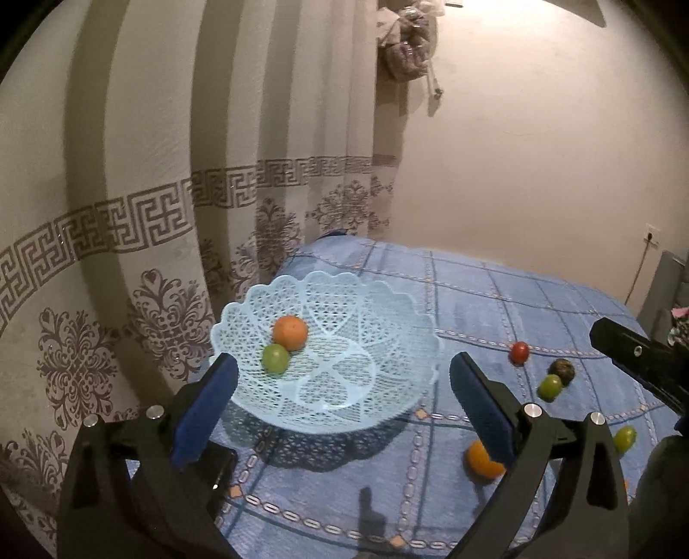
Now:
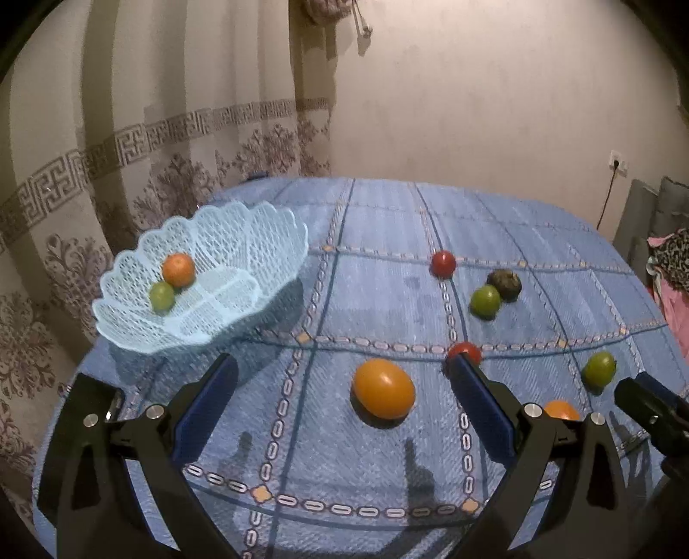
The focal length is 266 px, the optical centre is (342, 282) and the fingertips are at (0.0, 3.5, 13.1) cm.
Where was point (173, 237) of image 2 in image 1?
[281, 295]
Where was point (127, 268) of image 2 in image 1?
[234, 321]
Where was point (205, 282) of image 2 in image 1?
[317, 349]
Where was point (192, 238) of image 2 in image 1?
[300, 300]
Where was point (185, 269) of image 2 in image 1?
[301, 335]
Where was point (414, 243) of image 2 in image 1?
[494, 329]
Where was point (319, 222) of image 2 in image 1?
[415, 300]
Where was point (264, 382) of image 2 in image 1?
[395, 452]
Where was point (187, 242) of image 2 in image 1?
[295, 303]
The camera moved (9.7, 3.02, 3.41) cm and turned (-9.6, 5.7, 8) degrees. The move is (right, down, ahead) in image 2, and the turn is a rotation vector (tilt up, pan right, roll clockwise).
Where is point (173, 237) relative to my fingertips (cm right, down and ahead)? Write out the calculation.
Same point in image 1: (281, 295)
Lens distortion: too large to triangulate
Depth by eye ≈ 26.5 cm
Right of the camera ≈ -19.9 cm
Down from the camera ≈ -5.4 cm
From the fingertips = (right, down, depth) - fingertips = (-19.9, -5.4, 26.5) - (0.0, 3.5, 13.1) = (-19.9, -8.9, 13.4) cm
If I closed now, would that point be between the fingertips? no
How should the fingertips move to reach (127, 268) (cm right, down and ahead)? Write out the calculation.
Same point in image 1: (234, 321)
Lens distortion: too large to triangulate
Depth by eye ≈ 21.3 cm
Right of the camera ≈ -22.8 cm
Down from the camera ≈ -1.6 cm
From the fingertips = (right, down, depth) - fingertips = (-22.8, -1.6, 21.3) - (0.0, 3.5, 13.1) = (-22.8, -5.1, 8.2) cm
If I closed now, would that point be between the fingertips? no
